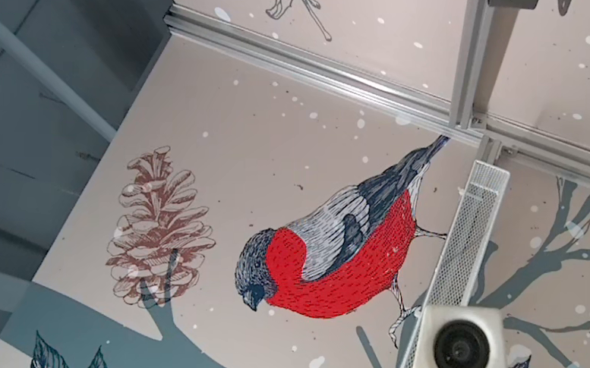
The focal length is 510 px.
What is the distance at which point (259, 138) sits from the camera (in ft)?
2.868

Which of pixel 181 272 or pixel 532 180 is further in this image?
pixel 181 272

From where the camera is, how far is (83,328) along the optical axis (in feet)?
2.693

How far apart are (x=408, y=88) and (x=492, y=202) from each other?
238 mm

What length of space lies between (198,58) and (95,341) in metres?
0.453

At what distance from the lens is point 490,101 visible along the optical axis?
2.471 feet

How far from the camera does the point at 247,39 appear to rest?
0.924 meters

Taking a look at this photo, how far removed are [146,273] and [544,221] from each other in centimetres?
61.1

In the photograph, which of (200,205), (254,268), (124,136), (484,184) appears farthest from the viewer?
(124,136)

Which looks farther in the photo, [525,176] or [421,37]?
[525,176]

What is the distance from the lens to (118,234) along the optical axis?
2.834ft

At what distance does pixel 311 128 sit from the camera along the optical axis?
0.861m

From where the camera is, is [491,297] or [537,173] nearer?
[491,297]

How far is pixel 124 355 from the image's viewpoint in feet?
2.607

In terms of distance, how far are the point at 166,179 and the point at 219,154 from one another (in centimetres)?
8.9

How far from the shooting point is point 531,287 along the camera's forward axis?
2.301ft

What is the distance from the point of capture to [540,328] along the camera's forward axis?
2.226 ft

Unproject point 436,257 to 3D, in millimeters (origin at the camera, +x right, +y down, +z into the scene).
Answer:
(218, 105, 748)

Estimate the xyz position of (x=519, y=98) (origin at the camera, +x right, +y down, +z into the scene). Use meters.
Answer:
(0.330, -0.120, 0.710)

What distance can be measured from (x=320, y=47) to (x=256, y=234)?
0.970 ft

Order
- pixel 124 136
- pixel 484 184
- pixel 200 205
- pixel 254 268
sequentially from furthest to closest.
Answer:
pixel 124 136
pixel 200 205
pixel 254 268
pixel 484 184

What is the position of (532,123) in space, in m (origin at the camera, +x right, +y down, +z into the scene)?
(0.369, -0.090, 0.741)

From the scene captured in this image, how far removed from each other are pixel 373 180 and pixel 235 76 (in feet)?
0.964
